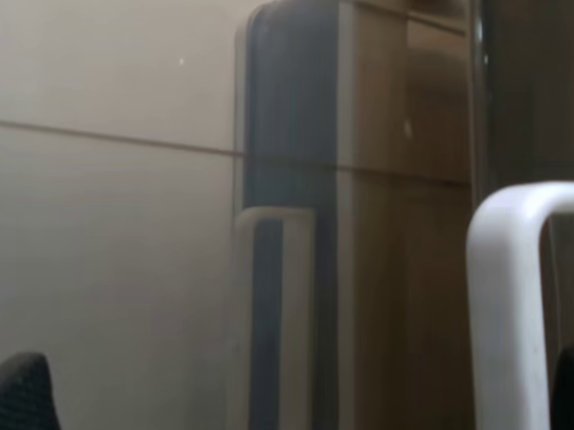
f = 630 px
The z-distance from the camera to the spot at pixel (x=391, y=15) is 25.7 centimetres.
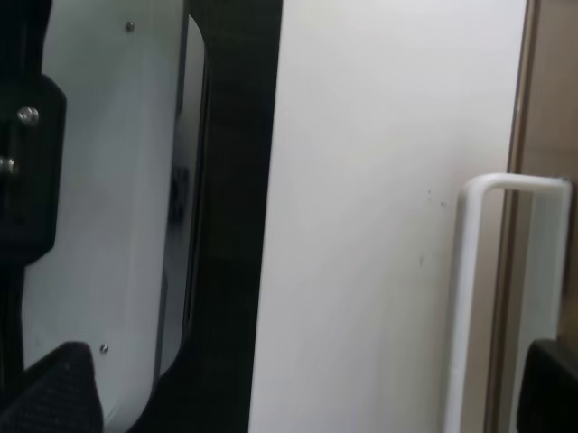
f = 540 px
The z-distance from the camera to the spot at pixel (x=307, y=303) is 32.9 centimetres.
